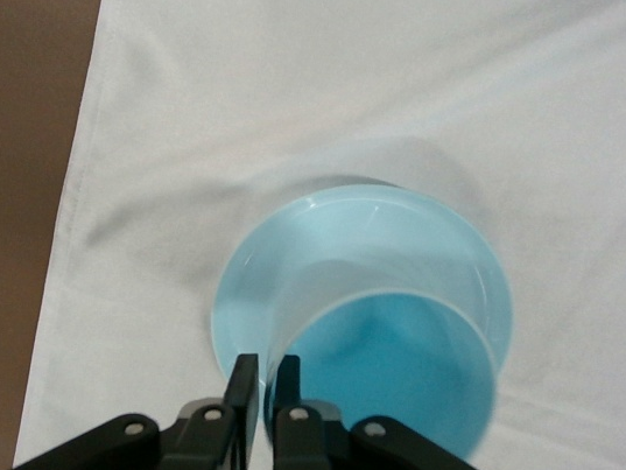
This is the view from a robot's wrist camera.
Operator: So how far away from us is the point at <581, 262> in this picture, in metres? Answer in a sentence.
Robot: The range from the camera to the point at <581, 262> is 0.286 metres.
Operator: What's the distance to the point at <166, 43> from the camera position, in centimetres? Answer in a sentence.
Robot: From the viewpoint of this photo, the point at <166, 43> is 24.8 centimetres away.
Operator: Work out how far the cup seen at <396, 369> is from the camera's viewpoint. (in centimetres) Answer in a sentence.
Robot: The z-distance from the camera to the cup seen at <396, 369> is 23.6 centimetres.
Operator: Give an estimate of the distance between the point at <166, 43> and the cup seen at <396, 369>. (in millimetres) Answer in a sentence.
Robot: Going straight from the point at <166, 43> to the cup seen at <396, 369> covers 217 millimetres.
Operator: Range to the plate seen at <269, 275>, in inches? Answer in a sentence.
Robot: The plate seen at <269, 275> has a depth from the camera of 11.1 inches.
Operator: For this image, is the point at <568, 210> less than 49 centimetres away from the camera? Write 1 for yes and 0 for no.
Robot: 1
